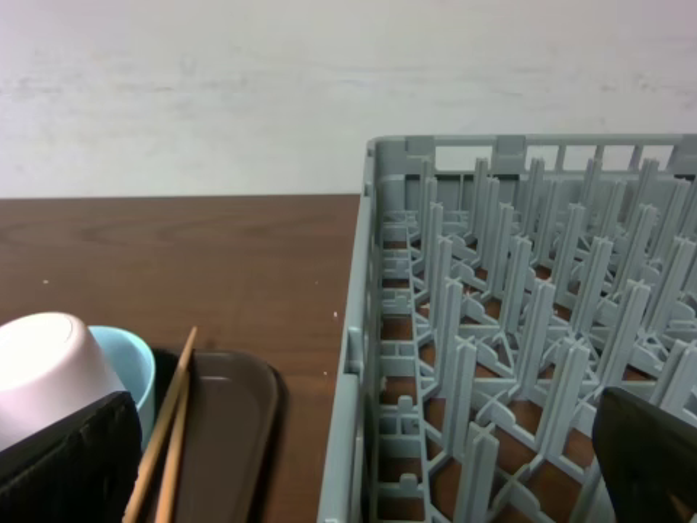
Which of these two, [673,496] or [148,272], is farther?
[148,272]

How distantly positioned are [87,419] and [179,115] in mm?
565

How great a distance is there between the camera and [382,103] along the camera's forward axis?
55.7 cm

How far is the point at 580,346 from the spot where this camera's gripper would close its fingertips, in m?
0.163

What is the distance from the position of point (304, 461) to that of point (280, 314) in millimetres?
148

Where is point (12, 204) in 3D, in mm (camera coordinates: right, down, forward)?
(-449, -77, 632)

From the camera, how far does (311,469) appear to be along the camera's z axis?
0.899 feet

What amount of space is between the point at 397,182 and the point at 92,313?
322 millimetres

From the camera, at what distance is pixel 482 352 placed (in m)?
0.326

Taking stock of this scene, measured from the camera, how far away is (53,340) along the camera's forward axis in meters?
0.247

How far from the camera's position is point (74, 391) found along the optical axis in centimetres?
24.6

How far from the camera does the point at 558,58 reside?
0.520 meters

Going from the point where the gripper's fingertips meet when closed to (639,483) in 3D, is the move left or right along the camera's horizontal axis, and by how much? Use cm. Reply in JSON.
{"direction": "right", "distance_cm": 5.0}

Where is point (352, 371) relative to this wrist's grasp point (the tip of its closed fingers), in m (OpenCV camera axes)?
(0.000, 0.013, 0.110)

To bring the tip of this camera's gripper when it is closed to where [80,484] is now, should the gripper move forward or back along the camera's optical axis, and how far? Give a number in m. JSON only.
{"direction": "back", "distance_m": 0.017}

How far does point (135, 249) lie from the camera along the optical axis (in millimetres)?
513

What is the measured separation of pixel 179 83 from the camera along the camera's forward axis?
1.836 ft

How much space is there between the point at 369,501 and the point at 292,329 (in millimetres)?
176

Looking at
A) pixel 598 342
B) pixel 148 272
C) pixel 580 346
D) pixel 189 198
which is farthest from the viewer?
pixel 189 198

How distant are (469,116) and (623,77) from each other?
0.574 feet

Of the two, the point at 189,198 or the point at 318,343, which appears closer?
the point at 318,343

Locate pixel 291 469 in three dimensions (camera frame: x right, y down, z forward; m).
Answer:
(-0.033, 0.121, 0.274)

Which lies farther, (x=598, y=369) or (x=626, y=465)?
(x=598, y=369)

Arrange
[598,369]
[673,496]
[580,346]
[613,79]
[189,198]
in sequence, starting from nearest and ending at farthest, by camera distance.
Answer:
[673,496]
[580,346]
[598,369]
[613,79]
[189,198]

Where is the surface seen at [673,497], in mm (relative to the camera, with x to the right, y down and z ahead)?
(53, 38, 75)

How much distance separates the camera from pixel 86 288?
0.448 meters

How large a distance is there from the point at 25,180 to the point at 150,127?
7.98 inches
